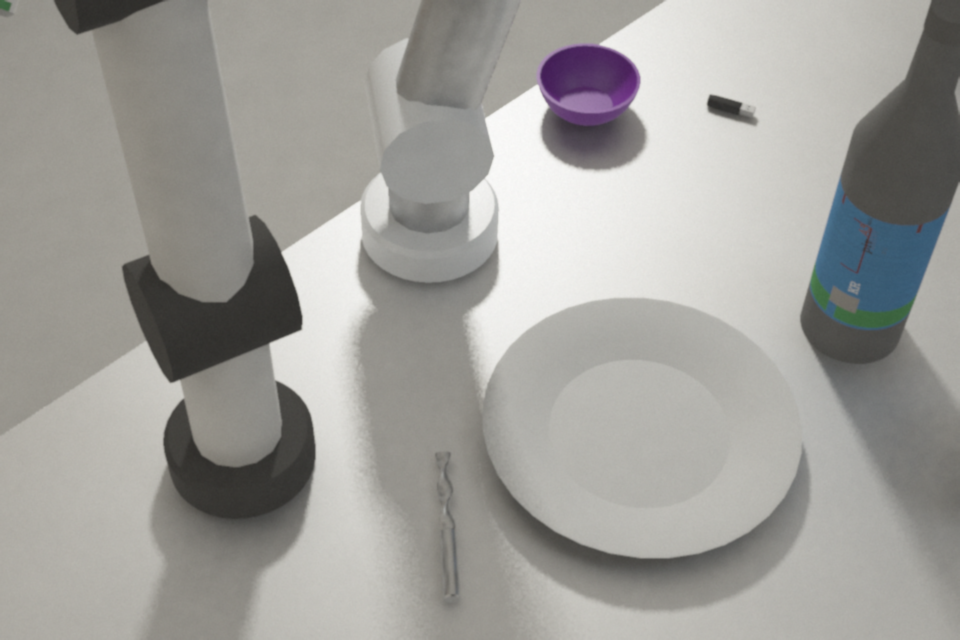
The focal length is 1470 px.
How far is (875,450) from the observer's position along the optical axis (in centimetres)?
104.5

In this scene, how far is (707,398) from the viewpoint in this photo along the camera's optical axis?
106.7 cm

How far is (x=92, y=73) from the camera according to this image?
2329 mm

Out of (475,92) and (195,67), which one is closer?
(195,67)

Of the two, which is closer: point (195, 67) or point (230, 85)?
point (195, 67)

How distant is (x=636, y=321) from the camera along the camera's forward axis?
1.099 m

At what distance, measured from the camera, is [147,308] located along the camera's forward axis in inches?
33.72

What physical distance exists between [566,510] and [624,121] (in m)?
0.403

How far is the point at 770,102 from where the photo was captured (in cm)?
127.6

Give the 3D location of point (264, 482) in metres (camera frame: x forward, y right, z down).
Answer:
(0.978, -0.143, 0.108)

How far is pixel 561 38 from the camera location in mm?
2402

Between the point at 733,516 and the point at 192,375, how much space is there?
37.0 centimetres

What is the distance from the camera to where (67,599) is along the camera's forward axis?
96.0cm

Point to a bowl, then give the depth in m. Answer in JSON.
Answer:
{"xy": [588, 83], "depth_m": 1.279}

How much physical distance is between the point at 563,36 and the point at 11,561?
63.81 inches

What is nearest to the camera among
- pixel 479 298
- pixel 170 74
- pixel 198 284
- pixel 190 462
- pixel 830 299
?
pixel 170 74

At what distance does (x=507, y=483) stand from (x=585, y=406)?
0.318 ft

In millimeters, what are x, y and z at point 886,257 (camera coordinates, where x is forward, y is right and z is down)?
(1004, 277, -43)

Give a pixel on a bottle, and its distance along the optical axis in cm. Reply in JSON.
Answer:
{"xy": [889, 204], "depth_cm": 96.8}
